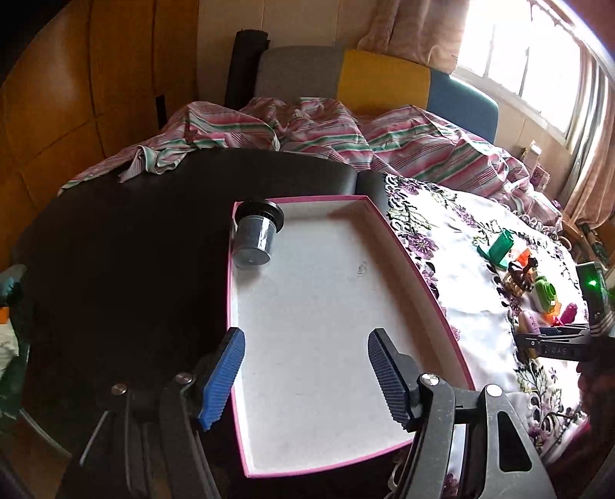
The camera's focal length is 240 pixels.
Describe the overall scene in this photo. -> A shallow white tray with a pink rim sits on a dark surface in a room with a window, holding a small clear container with a black lid. A floral cloth with several small colourful items lies to the right, and striped fabric is bunched up behind. Gripper jaws reach in from the bottom edge, and part of another device shows at the right.
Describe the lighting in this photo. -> Bright daylight from a window at the upper right.
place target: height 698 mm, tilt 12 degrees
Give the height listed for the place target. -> The listed height is 698 mm.
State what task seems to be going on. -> Small objects seem to be being moved between the floral cloth and the tray by a gripper.
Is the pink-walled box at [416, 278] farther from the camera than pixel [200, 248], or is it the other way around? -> pixel [200, 248]
